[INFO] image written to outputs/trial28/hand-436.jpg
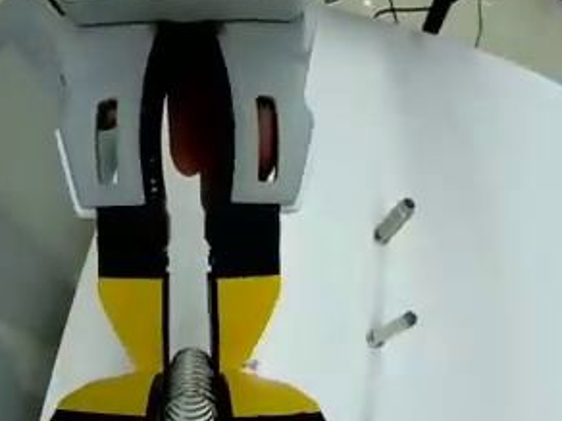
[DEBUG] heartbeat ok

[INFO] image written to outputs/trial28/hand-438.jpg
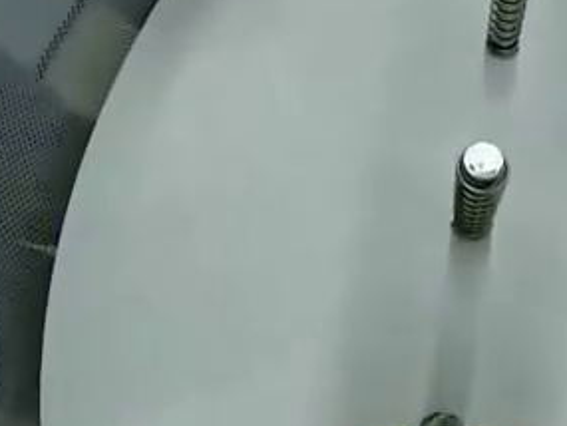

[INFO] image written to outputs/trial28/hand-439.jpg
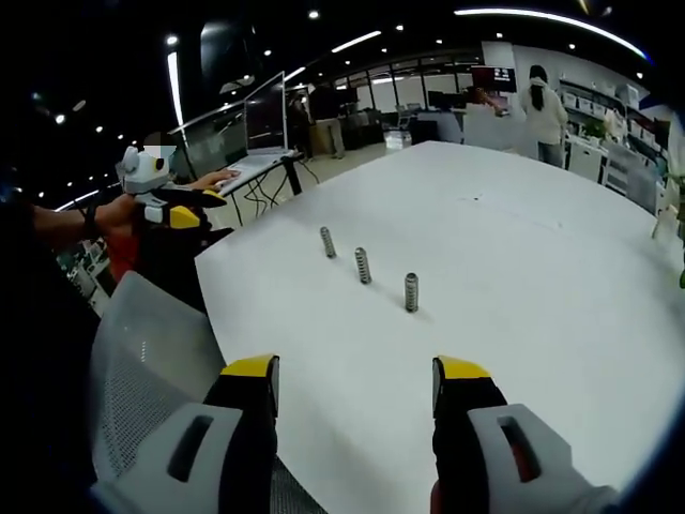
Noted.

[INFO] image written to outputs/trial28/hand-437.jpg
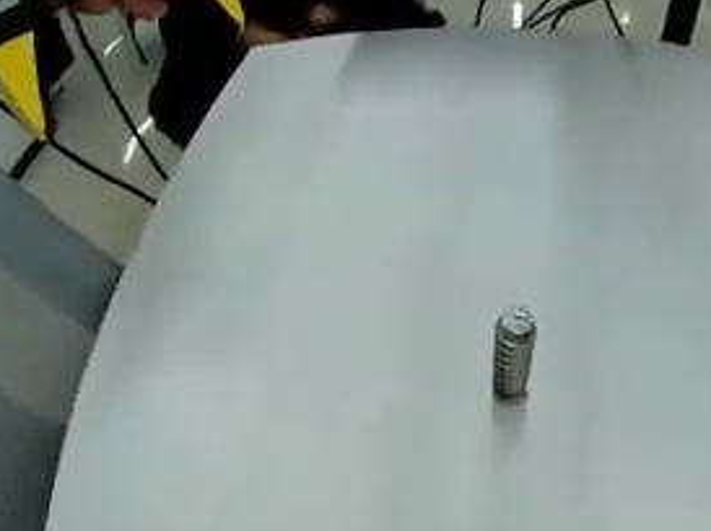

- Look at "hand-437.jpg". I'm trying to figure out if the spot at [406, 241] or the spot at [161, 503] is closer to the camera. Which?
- the spot at [161, 503]
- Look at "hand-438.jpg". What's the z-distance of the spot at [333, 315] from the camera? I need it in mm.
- 161 millimeters
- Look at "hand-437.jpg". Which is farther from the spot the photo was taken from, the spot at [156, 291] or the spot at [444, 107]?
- the spot at [444, 107]
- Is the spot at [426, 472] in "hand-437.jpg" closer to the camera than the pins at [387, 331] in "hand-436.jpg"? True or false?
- true
